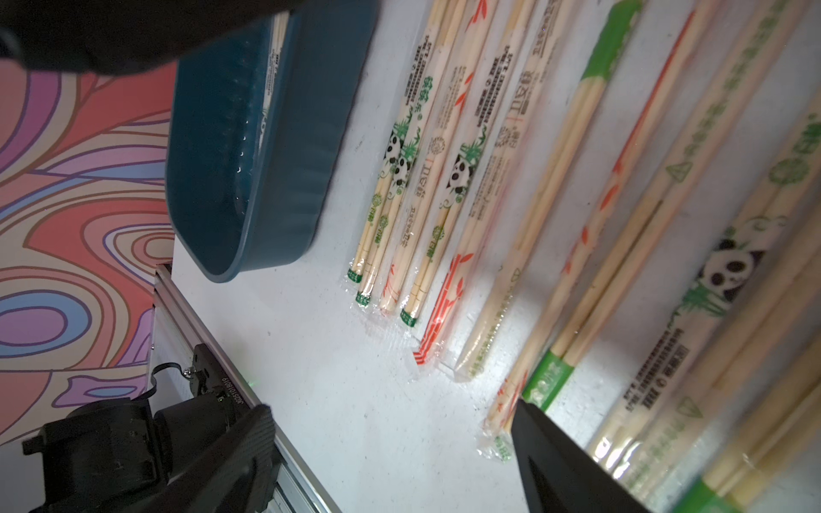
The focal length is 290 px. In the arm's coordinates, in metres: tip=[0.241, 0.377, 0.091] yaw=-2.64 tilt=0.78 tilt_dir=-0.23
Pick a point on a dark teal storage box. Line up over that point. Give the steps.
Dark teal storage box: pixel (243, 230)
Going straight down, the gripper lands at: (481, 361)
Error right in the picture ≈ -0.128 m
Error up in the picture ≈ 0.068 m
Picture right, in the arm's axes = (cos(yaw), sin(yaw)) = (cos(-2.64), sin(-2.64)) = (-0.877, -0.481)
Picture up, in the arm's axes = (-sin(yaw), cos(yaw)) = (0.481, -0.877)
Move = error right × picture right + error up × picture up = -0.128 × (-0.877, -0.481) + 0.068 × (0.481, -0.877) = (0.145, 0.002) m
Target = tip + move = (0.241, 0.377) + (0.145, 0.002) = (0.386, 0.379) m
Distance to move = √(0.145² + 0.002²) = 0.145 m
Lined up to begin with (within 0.02 m)? 0.145 ≥ 0.02, so no
